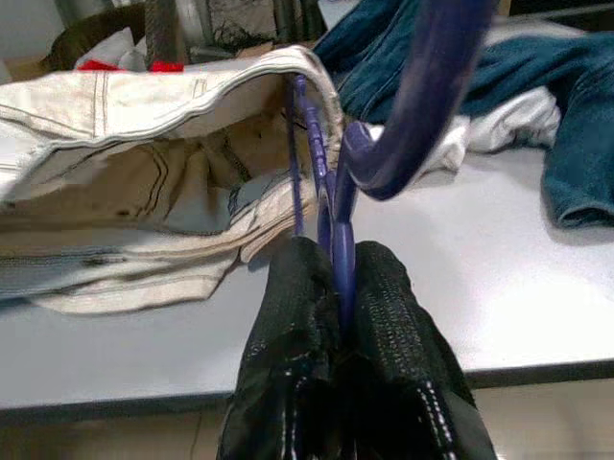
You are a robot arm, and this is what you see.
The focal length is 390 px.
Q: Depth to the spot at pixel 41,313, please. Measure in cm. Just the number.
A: 22.8
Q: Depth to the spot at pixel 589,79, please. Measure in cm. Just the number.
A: 28.2
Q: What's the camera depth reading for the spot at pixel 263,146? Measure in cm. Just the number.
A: 24.6
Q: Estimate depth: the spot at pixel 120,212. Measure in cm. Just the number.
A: 24.0
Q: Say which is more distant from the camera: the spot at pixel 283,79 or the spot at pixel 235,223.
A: spot at pixel 235,223
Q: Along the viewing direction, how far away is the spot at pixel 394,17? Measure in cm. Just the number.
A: 33.1
